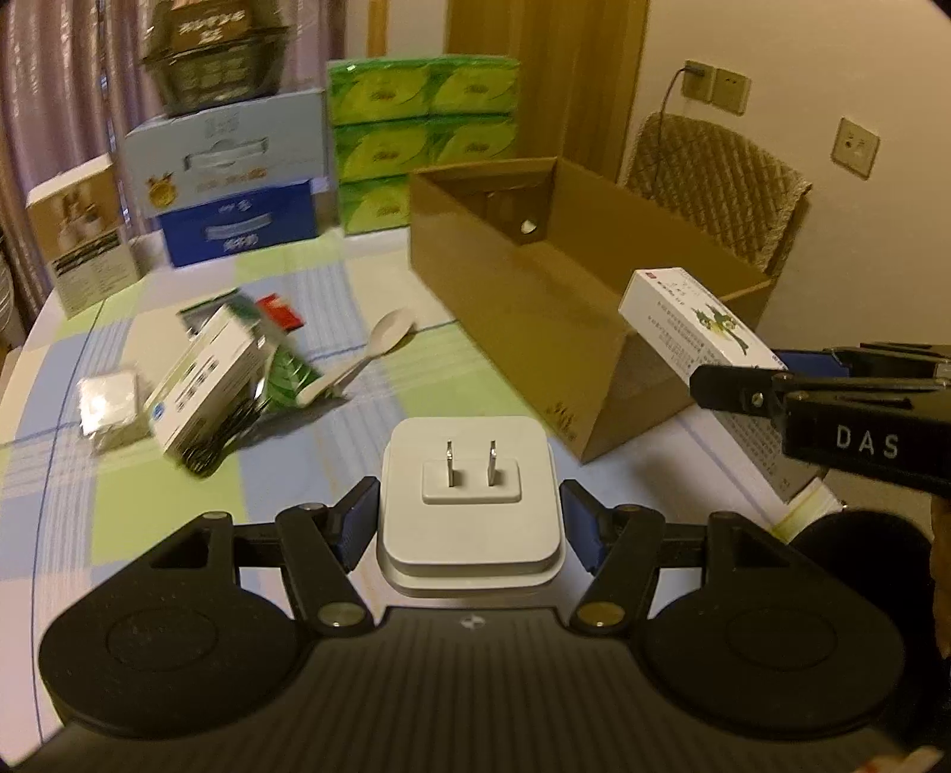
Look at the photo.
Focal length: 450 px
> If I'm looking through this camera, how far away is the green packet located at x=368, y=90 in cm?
I'd say 47.0 cm.
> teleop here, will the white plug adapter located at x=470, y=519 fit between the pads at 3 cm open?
No
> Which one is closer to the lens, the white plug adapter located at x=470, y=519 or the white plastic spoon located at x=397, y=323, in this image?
Pretty sure it's the white plug adapter.
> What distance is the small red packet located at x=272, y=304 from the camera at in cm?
About 43.7 cm.
